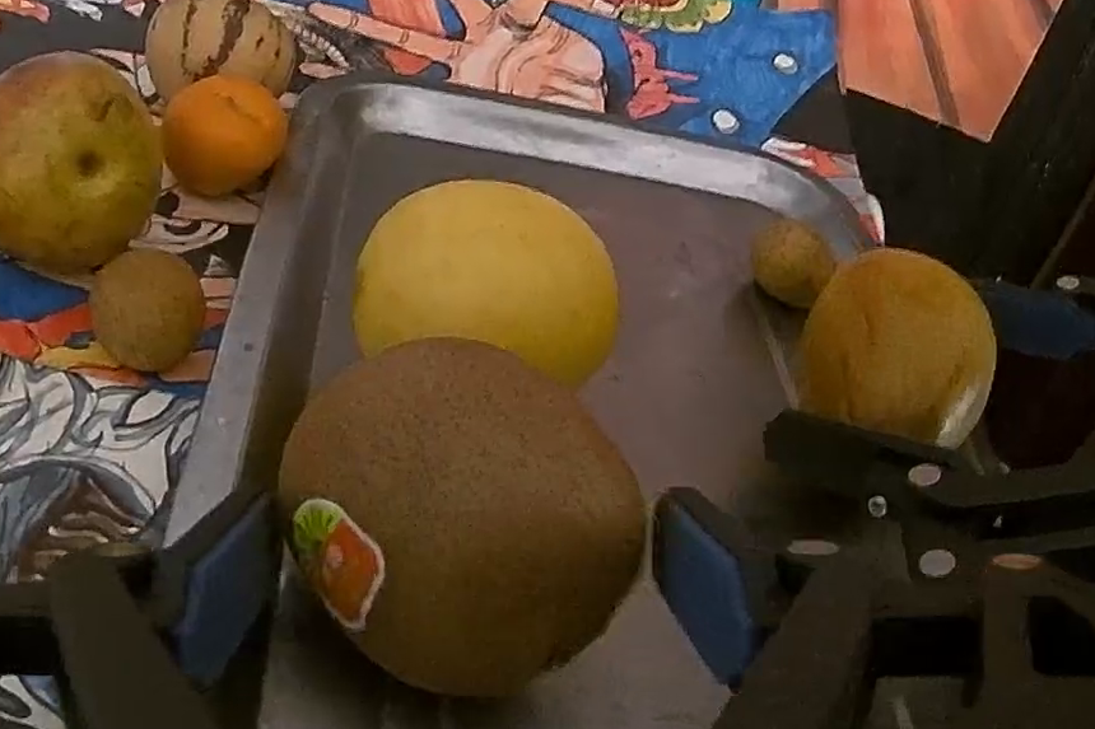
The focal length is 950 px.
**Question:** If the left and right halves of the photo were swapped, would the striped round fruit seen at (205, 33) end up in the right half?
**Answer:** Yes

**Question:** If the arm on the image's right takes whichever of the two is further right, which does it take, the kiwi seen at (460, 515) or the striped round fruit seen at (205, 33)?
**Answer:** The kiwi

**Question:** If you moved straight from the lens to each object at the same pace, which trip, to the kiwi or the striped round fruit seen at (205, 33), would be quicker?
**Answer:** The kiwi

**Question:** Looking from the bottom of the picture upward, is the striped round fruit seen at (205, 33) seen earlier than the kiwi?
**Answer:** No

